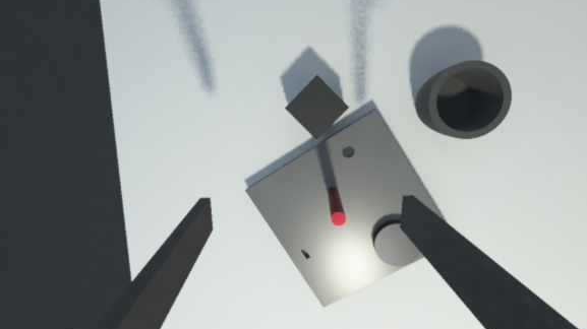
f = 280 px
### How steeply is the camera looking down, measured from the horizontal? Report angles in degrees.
~78 deg

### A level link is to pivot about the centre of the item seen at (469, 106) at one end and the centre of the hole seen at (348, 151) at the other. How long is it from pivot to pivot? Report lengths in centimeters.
~8.3 cm

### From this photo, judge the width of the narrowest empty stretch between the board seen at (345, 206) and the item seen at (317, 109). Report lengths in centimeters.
~0.6 cm

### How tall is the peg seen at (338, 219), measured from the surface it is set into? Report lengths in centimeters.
~5.9 cm

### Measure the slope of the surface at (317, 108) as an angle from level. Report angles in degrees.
~0 deg

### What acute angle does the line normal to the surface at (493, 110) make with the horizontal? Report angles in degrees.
~2 deg

